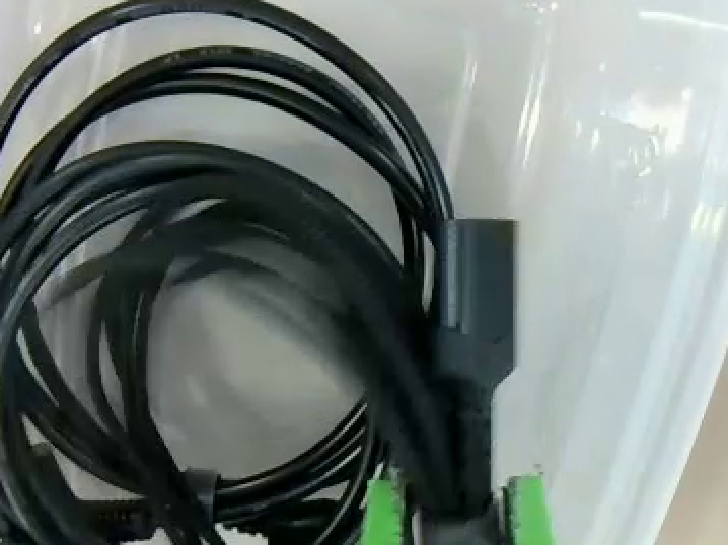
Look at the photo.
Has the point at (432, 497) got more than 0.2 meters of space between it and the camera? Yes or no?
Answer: no
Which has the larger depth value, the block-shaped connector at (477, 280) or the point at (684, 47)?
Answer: The more distant is the point at (684, 47).
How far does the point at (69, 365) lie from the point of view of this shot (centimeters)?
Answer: Around 23.3 centimeters.
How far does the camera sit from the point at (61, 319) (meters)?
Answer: The camera is 0.230 meters from the point at (61, 319).
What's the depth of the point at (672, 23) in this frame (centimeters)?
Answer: Roughly 22.0 centimeters.
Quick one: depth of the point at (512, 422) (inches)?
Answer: The point at (512, 422) sits about 10.1 inches away.
